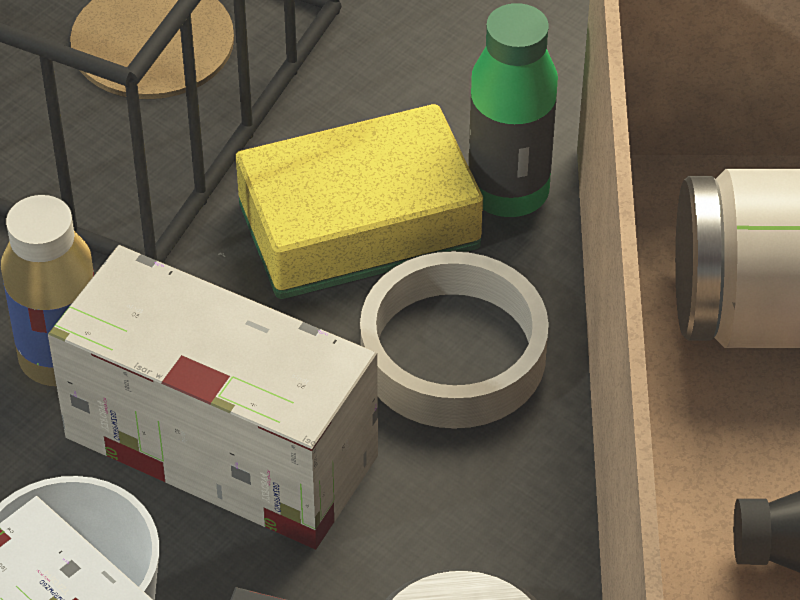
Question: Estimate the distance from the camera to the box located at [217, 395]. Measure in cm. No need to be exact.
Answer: 110 cm

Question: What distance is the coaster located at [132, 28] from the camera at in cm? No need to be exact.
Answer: 136 cm

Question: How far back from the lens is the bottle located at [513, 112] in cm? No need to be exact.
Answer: 122 cm

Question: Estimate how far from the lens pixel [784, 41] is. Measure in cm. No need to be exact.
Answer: 124 cm

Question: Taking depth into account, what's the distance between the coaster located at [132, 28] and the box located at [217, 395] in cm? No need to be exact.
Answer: 33 cm

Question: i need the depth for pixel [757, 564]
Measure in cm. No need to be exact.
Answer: 112 cm

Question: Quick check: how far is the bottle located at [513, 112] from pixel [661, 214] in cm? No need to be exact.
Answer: 11 cm

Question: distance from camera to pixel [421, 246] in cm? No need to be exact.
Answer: 124 cm

